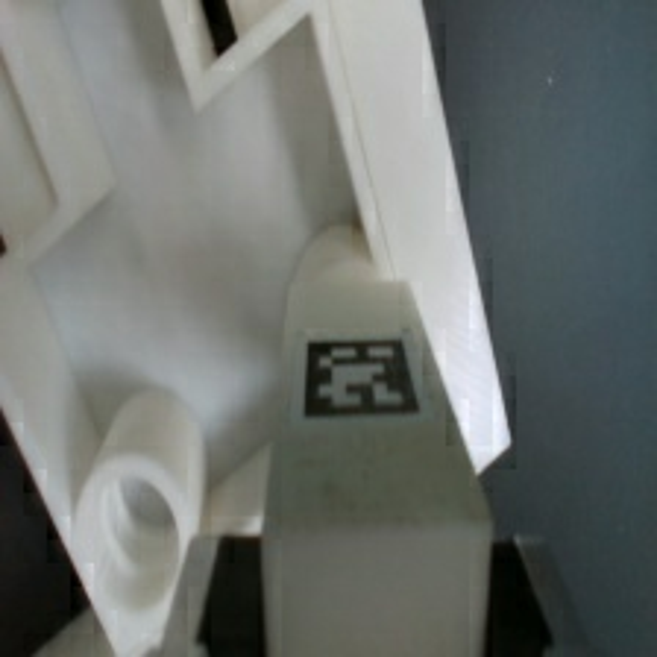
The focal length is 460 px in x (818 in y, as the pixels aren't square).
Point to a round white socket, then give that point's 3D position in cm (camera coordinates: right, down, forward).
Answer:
[133,514], at (-7.1, 3.8, 16.5)

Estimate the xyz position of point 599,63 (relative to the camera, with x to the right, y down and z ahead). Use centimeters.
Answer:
(9.0, -4.9, 15.7)

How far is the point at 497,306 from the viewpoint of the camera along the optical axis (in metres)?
0.17

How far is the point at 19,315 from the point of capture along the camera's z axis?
14.4 centimetres

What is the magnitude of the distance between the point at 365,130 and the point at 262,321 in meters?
0.06

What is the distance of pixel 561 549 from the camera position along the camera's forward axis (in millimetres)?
193

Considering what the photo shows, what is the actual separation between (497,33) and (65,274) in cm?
14.8

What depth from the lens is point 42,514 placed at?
0.541ft

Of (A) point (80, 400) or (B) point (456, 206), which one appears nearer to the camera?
(B) point (456, 206)

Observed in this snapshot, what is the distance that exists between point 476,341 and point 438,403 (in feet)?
0.21

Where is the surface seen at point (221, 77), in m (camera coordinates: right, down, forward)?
(-0.029, -0.036, 0.121)

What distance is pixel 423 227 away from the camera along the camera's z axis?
5.12 inches

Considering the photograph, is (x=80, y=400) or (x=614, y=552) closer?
(x=80, y=400)

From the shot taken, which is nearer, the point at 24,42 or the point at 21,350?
the point at 24,42

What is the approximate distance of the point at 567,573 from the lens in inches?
7.71

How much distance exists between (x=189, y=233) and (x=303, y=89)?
4.6 centimetres

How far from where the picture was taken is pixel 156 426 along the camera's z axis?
150mm

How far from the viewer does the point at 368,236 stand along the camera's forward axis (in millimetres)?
130

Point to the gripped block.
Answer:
(368,441)
